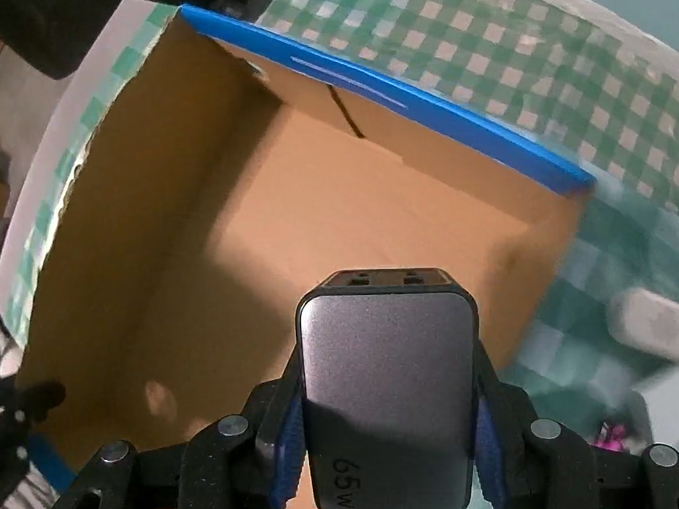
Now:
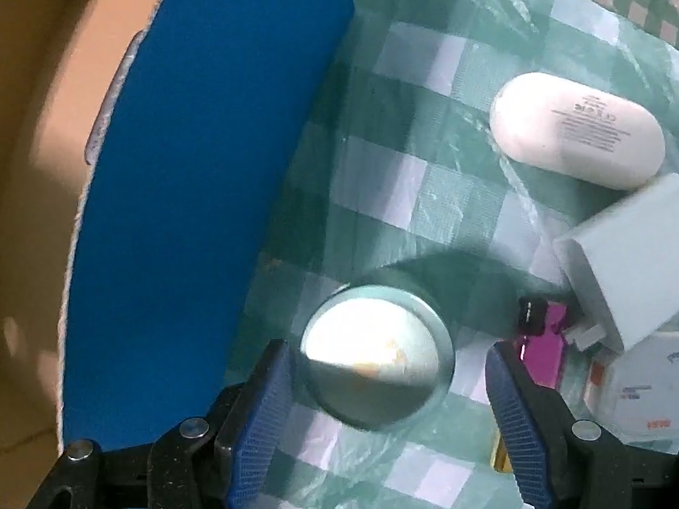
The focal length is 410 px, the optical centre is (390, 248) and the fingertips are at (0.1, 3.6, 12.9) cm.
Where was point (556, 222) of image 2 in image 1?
[629, 375]
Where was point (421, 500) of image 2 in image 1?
out of view
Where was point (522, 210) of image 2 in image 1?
[612, 367]
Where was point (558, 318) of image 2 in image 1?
[619, 432]
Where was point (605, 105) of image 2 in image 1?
[674, 313]
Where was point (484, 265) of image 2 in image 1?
[583, 399]
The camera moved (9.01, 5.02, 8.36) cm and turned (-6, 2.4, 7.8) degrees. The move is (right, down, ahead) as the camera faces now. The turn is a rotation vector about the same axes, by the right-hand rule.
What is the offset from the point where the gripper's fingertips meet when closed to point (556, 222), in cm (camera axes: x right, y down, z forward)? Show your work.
In image 1: (629, 375)
Lens distortion: too large to triangulate
Estimated depth ≈ 16.3 cm
Right of the camera ≈ 7.0 cm
Down from the camera ≈ -1.1 cm
From the fingertips = (right, down, depth) − fingertips = (7.0, -1.1, 16.3) − (0.1, 3.6, 12.9) = (6.9, -4.7, 3.4) cm
Is that point where the fingertips would close? no
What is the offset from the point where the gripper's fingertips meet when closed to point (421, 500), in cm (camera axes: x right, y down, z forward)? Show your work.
In image 1: out of view, so can't triangulate
Estimated depth ≈ 17.1 cm
Right of the camera ≈ 1.5 cm
Down from the camera ≈ 12.3 cm
From the fingertips = (right, down, depth) − fingertips = (1.5, 12.3, 17.1) − (0.1, 3.6, 12.9) = (1.4, 8.7, 4.2) cm
Is that point where the fingertips would close? no
